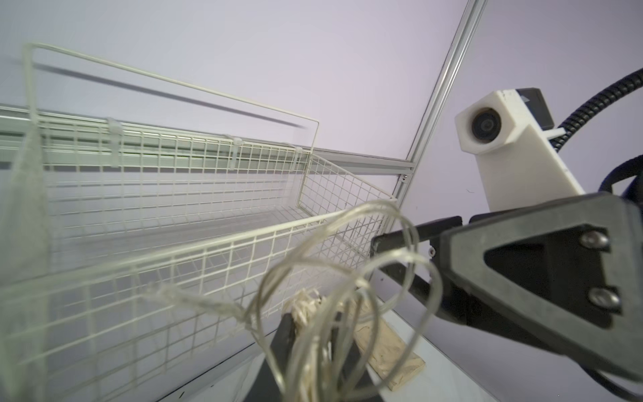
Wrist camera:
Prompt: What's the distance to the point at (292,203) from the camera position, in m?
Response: 0.372 m.

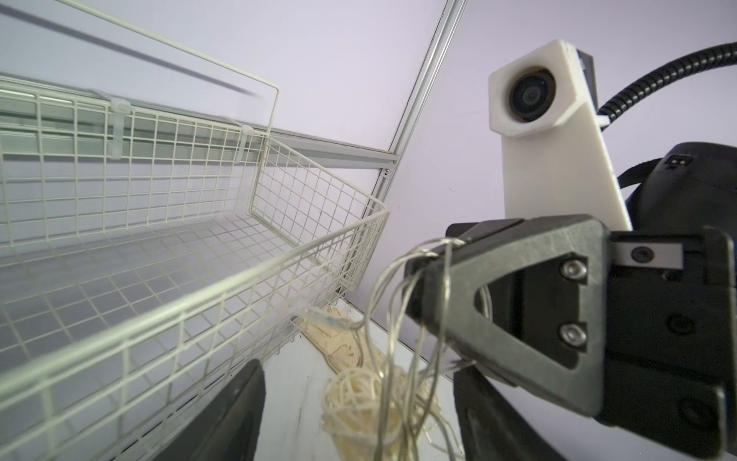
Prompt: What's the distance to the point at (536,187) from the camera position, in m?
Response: 0.132 m.

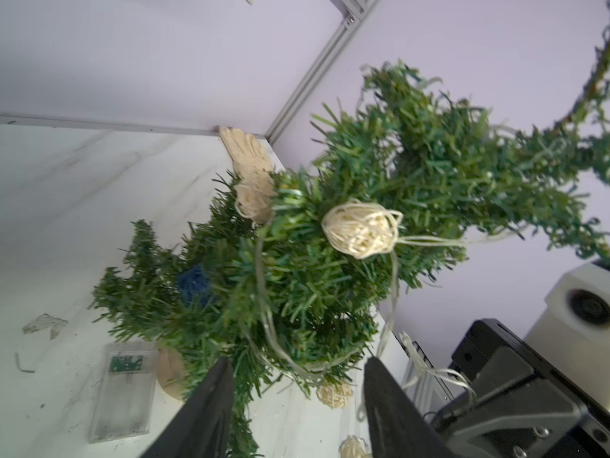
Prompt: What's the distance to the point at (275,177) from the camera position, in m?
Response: 0.128 m.

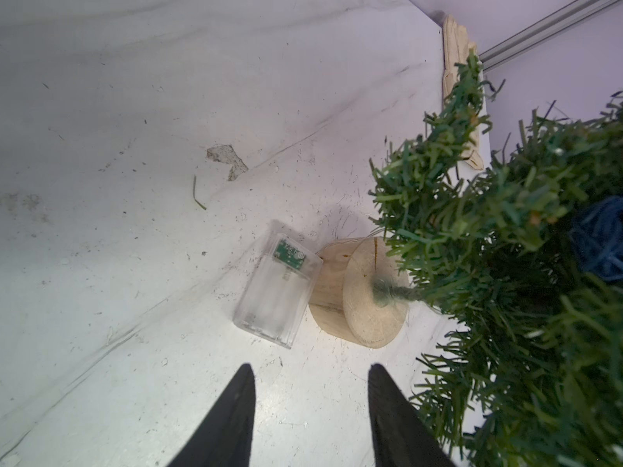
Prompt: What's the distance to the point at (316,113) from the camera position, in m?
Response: 0.277 m.

